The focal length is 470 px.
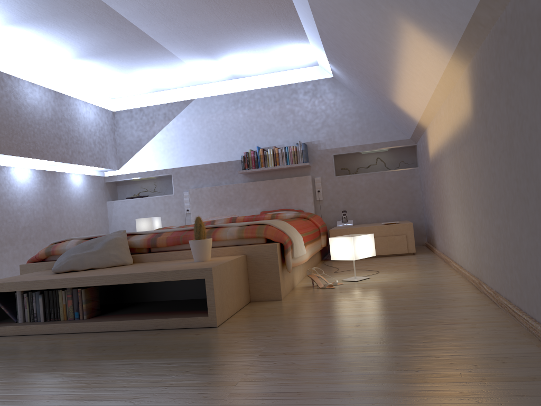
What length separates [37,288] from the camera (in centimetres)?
262

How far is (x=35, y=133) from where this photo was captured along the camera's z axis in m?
5.02

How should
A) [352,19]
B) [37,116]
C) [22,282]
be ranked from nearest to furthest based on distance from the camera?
[22,282] → [352,19] → [37,116]

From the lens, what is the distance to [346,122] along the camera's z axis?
5.89 m

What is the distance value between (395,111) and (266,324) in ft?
10.9

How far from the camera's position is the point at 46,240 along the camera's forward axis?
5.34 metres

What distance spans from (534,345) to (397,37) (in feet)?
6.58

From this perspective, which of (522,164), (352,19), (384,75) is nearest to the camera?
(522,164)

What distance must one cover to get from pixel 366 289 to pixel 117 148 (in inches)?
184

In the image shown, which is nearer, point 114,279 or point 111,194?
point 114,279

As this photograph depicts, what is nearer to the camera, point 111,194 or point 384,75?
point 384,75

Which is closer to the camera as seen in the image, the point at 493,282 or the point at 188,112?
the point at 493,282

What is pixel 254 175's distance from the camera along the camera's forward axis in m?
6.14

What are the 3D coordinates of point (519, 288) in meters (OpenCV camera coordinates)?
(1.04, 0.36, 1.96)

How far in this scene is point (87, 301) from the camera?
267cm

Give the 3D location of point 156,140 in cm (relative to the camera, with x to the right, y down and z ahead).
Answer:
(-158, -86, 645)

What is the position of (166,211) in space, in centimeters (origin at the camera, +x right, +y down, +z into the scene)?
(-142, 12, 641)

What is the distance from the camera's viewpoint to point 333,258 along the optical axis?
3.51 metres

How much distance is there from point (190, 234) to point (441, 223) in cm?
229

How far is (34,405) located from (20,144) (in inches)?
154

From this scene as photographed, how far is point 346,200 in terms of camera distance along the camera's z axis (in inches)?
231

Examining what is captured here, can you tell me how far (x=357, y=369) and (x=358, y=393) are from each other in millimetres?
205

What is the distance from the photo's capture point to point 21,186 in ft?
16.5
